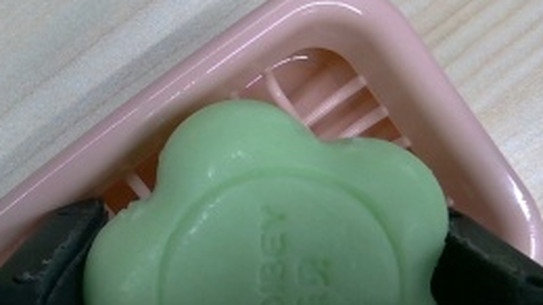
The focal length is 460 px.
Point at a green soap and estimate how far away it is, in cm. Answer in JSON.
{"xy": [257, 274], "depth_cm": 6.9}
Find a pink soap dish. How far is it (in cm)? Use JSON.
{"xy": [324, 55], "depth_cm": 11.1}
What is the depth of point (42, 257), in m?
0.07
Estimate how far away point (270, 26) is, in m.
0.09
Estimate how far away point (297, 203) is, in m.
0.07
